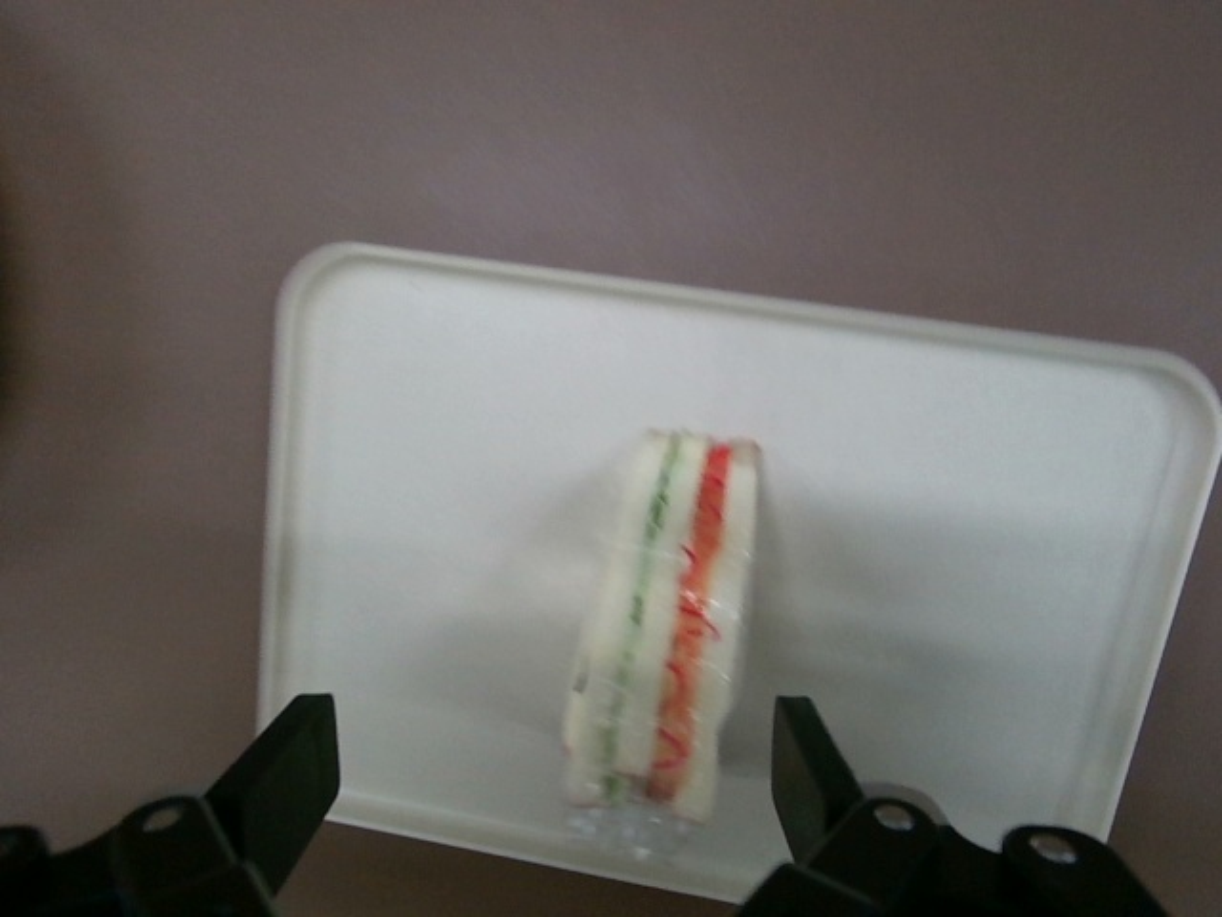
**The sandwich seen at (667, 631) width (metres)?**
Close to 0.056 m.

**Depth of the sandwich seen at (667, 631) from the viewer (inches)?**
The depth is 10.1 in.

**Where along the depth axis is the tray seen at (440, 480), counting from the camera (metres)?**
Somewhere near 0.328 m.

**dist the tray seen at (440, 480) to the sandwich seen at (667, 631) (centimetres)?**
Roughly 12.9 cm.

